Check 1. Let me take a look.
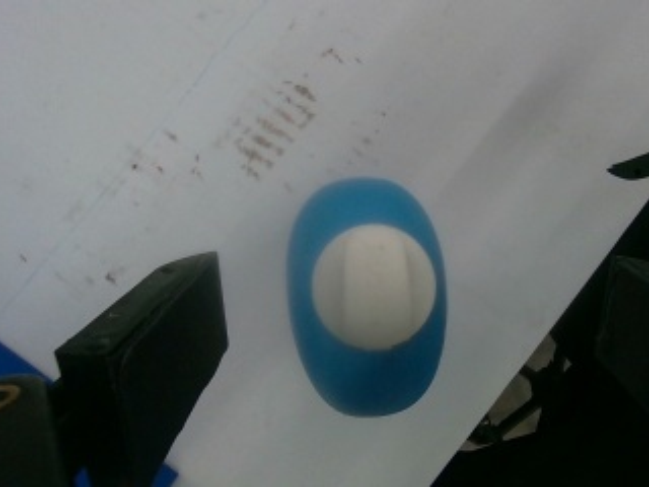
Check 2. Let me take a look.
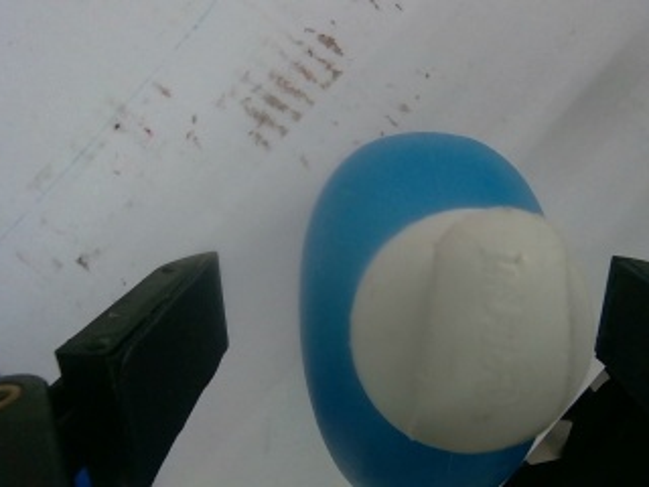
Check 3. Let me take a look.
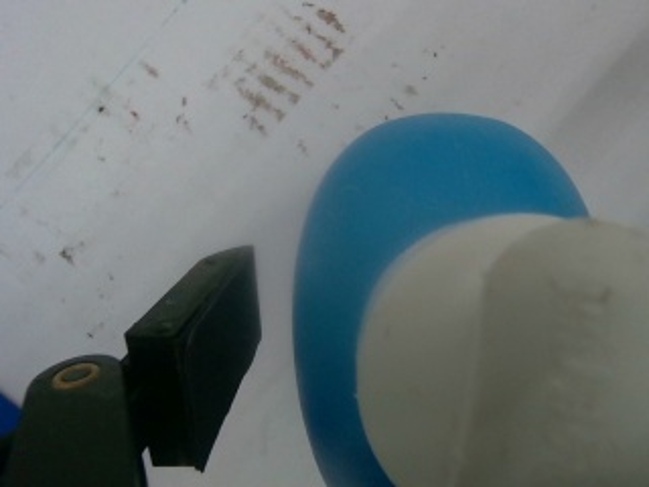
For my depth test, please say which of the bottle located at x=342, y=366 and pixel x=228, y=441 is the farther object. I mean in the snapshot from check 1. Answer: pixel x=228, y=441
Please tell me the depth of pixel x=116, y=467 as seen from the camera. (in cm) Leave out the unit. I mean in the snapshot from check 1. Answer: 6.7
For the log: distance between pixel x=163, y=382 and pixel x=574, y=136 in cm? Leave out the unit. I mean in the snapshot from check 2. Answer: 24.7
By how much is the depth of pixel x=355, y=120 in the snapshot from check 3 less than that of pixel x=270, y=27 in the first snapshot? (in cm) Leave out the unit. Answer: 8.1
